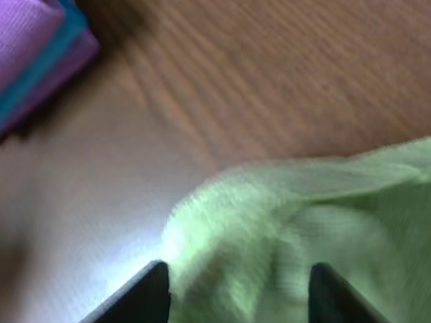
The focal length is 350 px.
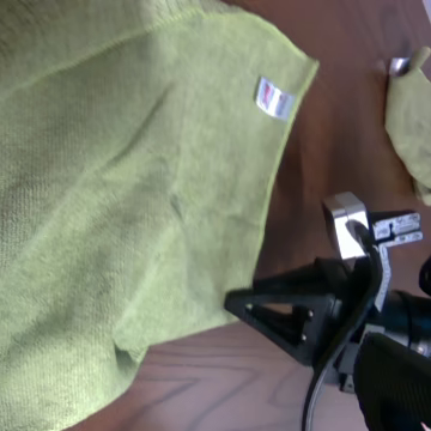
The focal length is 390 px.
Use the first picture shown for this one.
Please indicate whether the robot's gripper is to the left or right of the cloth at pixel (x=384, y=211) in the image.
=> Left.
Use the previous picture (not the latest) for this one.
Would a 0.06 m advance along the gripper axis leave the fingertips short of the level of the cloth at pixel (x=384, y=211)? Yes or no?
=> Yes.
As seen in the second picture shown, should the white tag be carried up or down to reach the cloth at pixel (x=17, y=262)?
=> Down.
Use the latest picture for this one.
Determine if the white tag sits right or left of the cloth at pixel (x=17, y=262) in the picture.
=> Right.
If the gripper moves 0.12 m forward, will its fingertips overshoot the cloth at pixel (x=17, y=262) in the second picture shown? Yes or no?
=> Yes.
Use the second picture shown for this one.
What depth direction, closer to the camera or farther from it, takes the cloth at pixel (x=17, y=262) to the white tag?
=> Farther.
